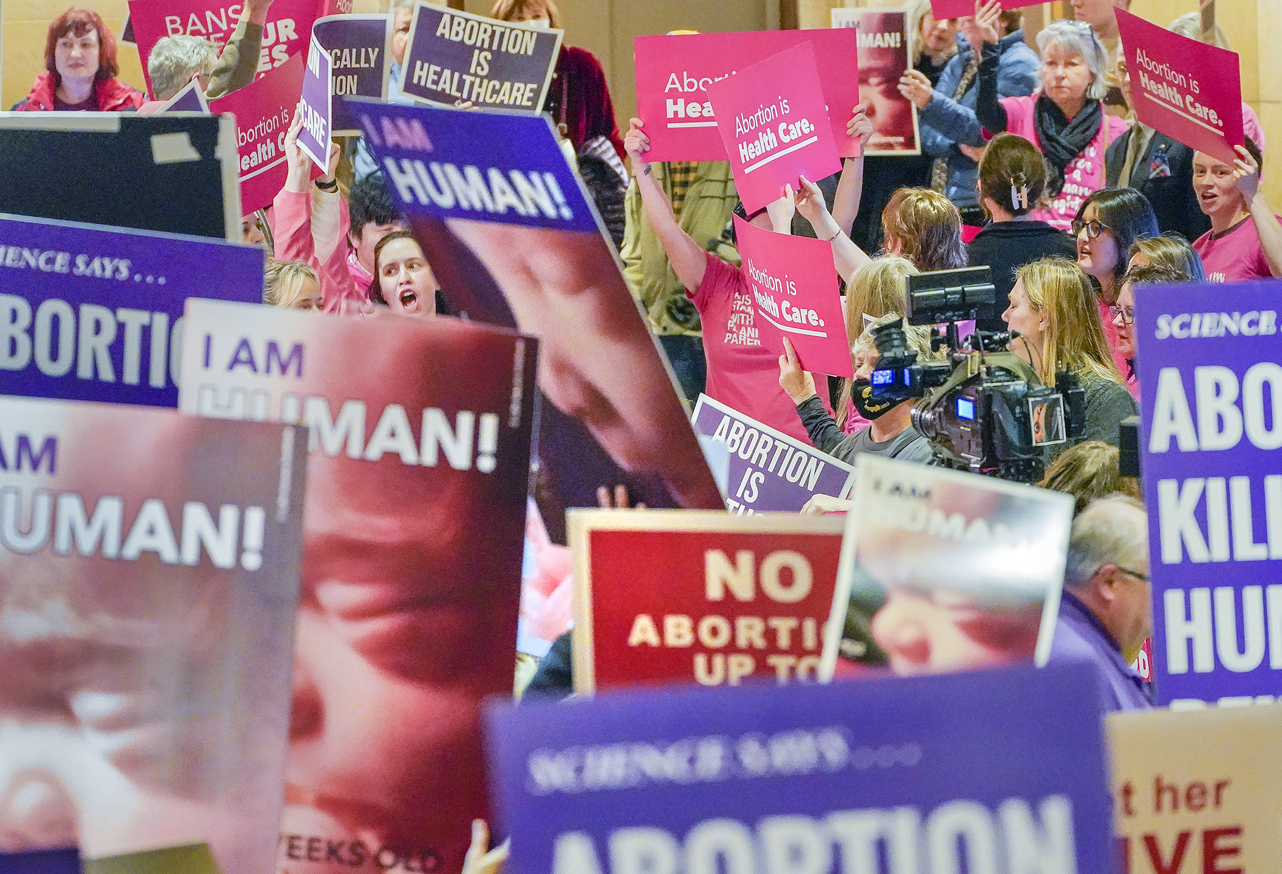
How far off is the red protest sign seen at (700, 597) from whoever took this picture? 3.79 m.
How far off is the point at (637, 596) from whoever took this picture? 3.78 m.
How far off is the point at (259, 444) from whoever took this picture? 3.63 m.
